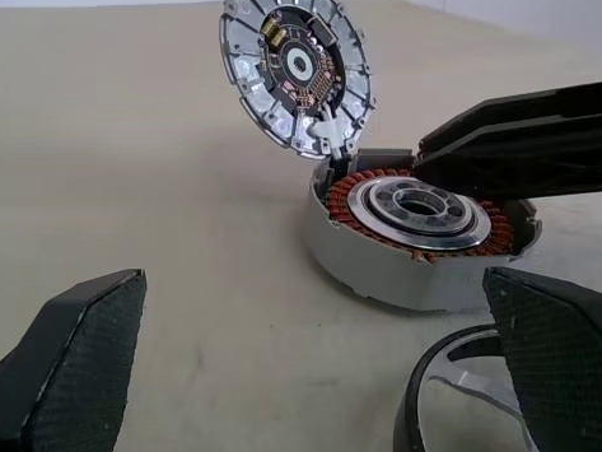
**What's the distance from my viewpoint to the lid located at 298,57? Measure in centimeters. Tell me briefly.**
Roughly 23.4 centimetres from the viewpoint.

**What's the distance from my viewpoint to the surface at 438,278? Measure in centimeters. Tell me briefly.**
Roughly 17.8 centimetres from the viewpoint.

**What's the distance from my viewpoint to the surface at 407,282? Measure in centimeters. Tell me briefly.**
Roughly 18.0 centimetres from the viewpoint.

